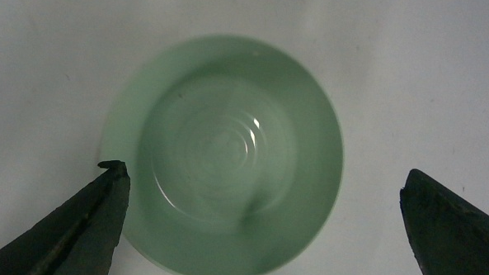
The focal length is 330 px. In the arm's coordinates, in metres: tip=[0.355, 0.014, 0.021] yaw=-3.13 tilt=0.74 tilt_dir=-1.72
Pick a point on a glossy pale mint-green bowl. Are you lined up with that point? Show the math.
Glossy pale mint-green bowl: pixel (224, 131)
Spot straight below the gripper: (229, 172)
Error right in the picture ~ -0.004 m
Error up in the picture ~ 0.024 m
Picture right, in the arm's axes = (cos(yaw), sin(yaw)) = (cos(-3.13), sin(-3.13)) = (-1.000, -0.012)
Picture up, in the arm's axes = (-sin(yaw), cos(yaw)) = (0.012, -1.000)
Move = error right * picture right + error up * picture up = -0.004 * (-1.000, -0.012) + 0.024 * (0.012, -1.000) = (0.004, -0.024) m
New position = tip + move = (0.355, 0.014) + (0.004, -0.024) = (0.359, -0.010) m
Length of the move = sqrt(0.004**2 + (-0.024)**2) = 0.024 m
Lined up (within 0.02 m)? 0.024 >= 0.02, so no
